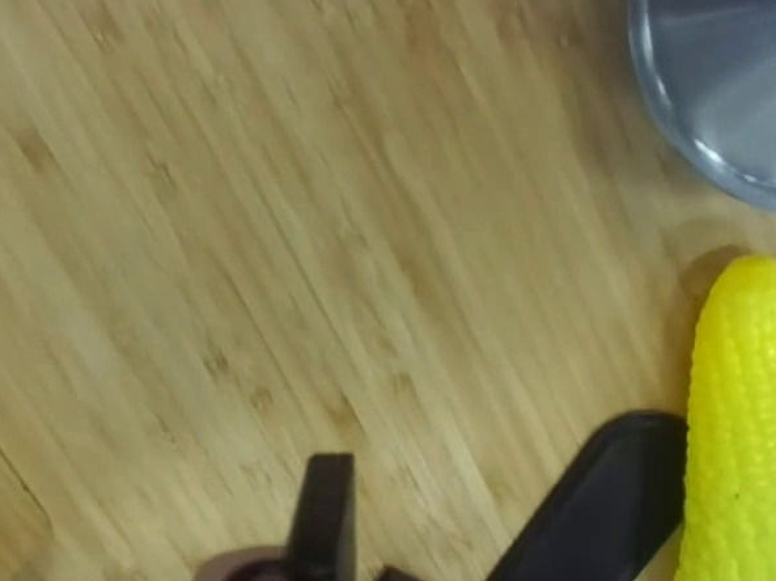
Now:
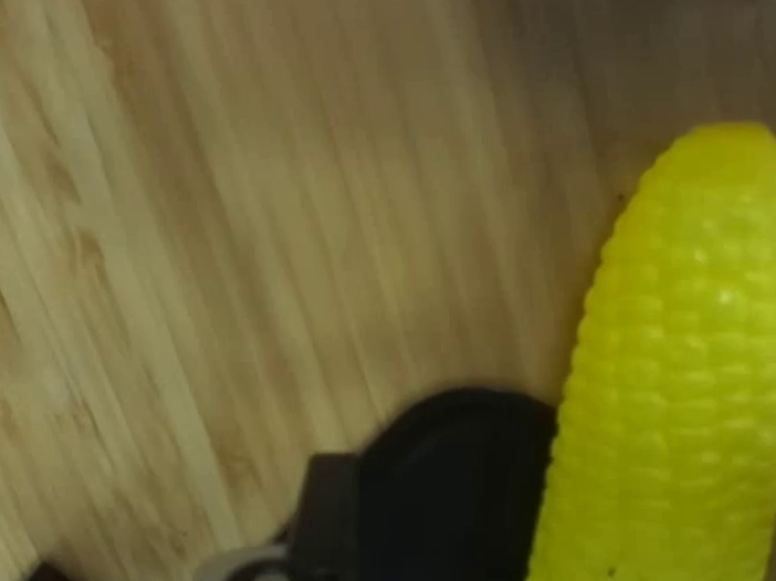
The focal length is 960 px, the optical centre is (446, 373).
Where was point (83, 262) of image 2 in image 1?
[401, 391]
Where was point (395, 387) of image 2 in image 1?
[586, 423]
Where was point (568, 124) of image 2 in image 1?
[662, 266]
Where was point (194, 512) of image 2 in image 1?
[476, 521]
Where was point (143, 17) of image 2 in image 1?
[426, 257]
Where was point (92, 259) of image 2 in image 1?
[406, 388]
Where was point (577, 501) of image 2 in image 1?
[710, 465]
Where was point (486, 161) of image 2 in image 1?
[620, 293]
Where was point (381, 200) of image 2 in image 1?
[565, 324]
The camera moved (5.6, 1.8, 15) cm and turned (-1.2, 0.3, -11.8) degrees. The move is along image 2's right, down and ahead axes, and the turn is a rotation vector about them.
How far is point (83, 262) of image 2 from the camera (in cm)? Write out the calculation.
Match in image 1: (401, 391)
Lens distortion: small
Without the rotation = (401, 391) rotated by (1.2, -0.3, 11.8) degrees = (395, 361)
Disparity in x = 395 - 83 = 312 px
Pixels from centre = 395 - 446 = -51 px
Depth = (focal length · move right - pixels from centre · move ahead) / disparity = (960 · 5.6 - (-51) · 15) / 312 = (5376 - (-765)) / 312 = 6141 / 312 = 19.7 cm
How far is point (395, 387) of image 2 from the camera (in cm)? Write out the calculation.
Match in image 1: (586, 423)
Lens distortion: small
Without the rotation = (586, 423) rotated by (1.2, -0.3, 11.8) degrees = (570, 430)
Disparity in x = 570 - 395 = 175 px
Pixels from centre = 570 - 446 = 124 px
Depth = (focal length · move right - pixels from centre · move ahead) / disparity = (960 · 5.6 - 124 · 15) / 175 = (5376 - 1860) / 175 = 3516 / 175 = 20.1 cm
